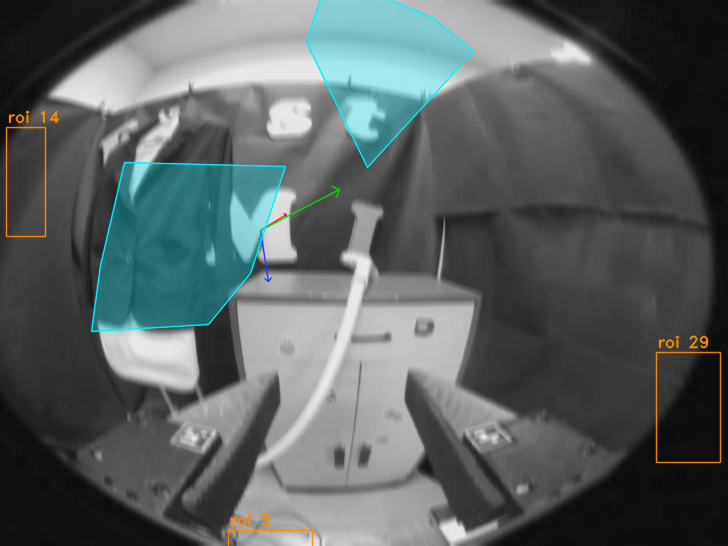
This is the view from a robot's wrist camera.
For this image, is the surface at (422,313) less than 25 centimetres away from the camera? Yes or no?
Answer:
No
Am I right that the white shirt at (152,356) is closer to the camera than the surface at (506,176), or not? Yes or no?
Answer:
Yes
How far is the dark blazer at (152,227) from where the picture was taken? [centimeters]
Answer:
~41.9 centimetres
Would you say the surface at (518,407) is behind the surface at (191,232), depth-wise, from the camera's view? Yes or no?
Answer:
Yes
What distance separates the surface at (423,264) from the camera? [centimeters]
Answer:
~103.2 centimetres
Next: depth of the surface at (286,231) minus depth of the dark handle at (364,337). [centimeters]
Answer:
~41.9 centimetres
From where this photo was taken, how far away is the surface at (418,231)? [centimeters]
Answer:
~101.2 centimetres
